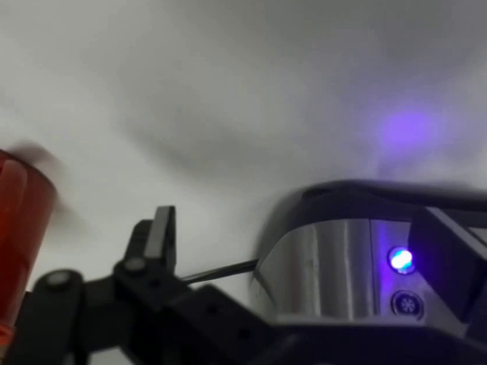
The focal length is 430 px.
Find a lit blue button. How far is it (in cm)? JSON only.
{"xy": [401, 260], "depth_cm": 16.3}
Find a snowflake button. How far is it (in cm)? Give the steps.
Location: (407, 304)
Edges: (391, 301), (422, 305)
Size in the image = √((422 - 391)² + (305 - 301)²) = 31 px
Physical size ≈ 1.1 cm
Depth = focal length · physical size / size in the image = 430 · 1.1 / 31 = 15.3 cm
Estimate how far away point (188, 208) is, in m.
0.23
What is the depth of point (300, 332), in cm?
9.1
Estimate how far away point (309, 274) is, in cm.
17.6
